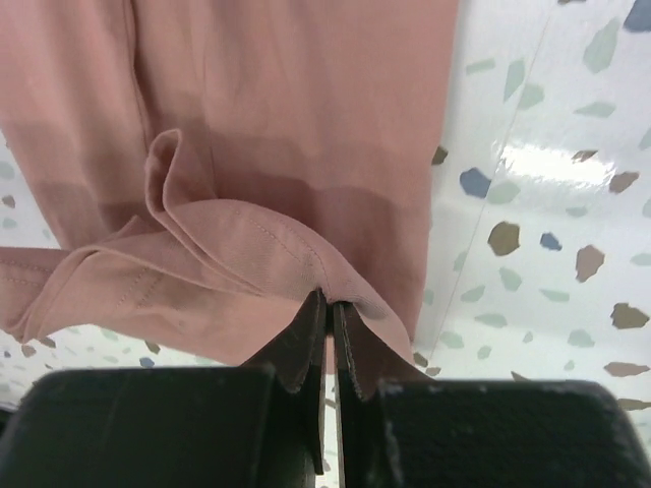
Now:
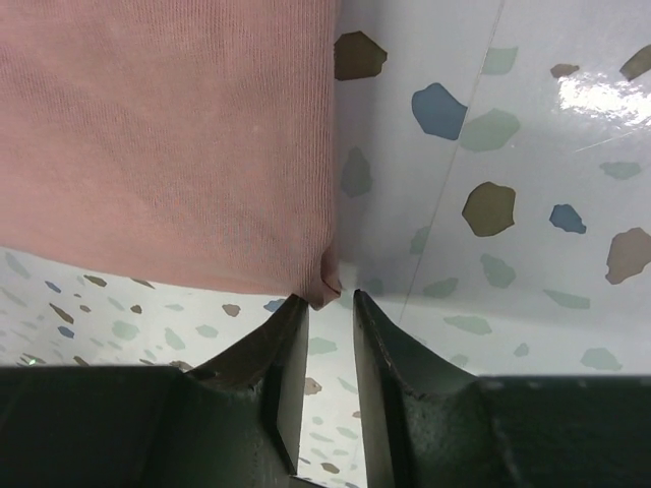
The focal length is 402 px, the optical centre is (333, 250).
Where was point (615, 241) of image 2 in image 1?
[579, 254]
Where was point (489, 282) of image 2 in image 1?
[505, 287]
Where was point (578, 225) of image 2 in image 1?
[557, 245]
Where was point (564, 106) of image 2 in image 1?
[543, 178]
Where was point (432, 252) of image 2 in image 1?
[468, 268]
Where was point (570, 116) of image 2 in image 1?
[547, 184]
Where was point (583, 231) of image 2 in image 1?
[560, 249]
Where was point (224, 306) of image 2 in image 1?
hidden
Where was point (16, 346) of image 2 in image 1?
hidden
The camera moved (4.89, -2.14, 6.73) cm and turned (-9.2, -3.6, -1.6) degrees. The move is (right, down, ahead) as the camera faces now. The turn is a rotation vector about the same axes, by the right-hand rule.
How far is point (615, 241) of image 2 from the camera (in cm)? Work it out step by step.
Match in image 1: (579, 254)
Lens distortion: small
Corrected for the turn = (579, 254) rotated by (9.2, 3.6, 1.6) degrees = (619, 195)
Shift in y = 195 - 241 = -46 px
Pixels from centre = 195 - 250 = -55 px
Depth = (focal length * move down - pixels from centre * move ahead) / shift = (402 * (-2.14) - (-55) * 6.73) / (-46) = (-860.28 - (-370.15)) / (-46) = -490.13 / (-46) = 10.7 cm
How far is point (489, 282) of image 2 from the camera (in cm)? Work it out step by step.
Match in image 1: (505, 287)
Lens distortion: small
Corrected for the turn = (505, 287) rotated by (9.2, 3.6, 1.6) degrees = (535, 228)
Shift in y = 228 - 282 = -54 px
Pixels from centre = 228 - 250 = -22 px
Depth = (focal length * move down - pixels from centre * move ahead) / shift = (402 * (-2.14) - (-22) * 6.73) / (-54) = (-860.28 - (-148.06)) / (-54) = -712.22 / (-54) = 13.2 cm
